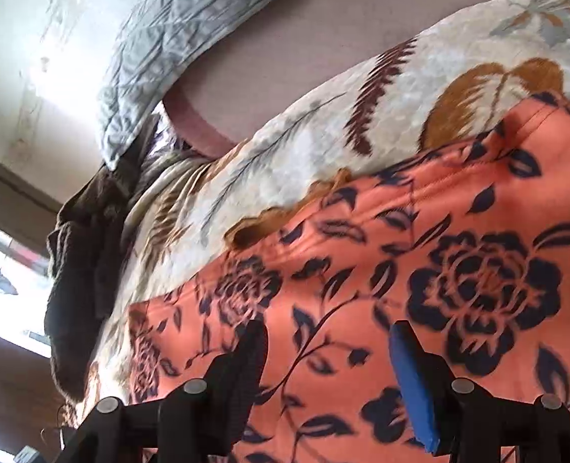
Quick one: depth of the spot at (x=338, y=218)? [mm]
205 millimeters
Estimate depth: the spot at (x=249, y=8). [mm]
309 millimeters
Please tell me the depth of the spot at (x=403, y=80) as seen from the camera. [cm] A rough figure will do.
27 centimeters
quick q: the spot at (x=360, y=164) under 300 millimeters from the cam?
yes
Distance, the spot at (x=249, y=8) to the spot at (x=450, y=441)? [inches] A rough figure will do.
17 inches
